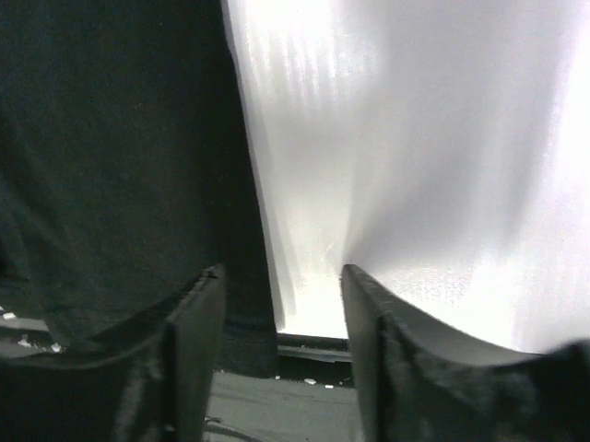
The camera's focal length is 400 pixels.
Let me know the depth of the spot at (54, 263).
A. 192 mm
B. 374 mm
A.

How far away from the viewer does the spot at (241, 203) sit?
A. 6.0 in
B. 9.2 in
A.

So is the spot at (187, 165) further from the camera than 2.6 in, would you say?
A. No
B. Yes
B.

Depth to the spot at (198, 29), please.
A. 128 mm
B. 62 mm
A.

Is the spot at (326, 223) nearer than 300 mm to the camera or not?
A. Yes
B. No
A.

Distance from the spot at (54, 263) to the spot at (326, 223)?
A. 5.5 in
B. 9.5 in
A.

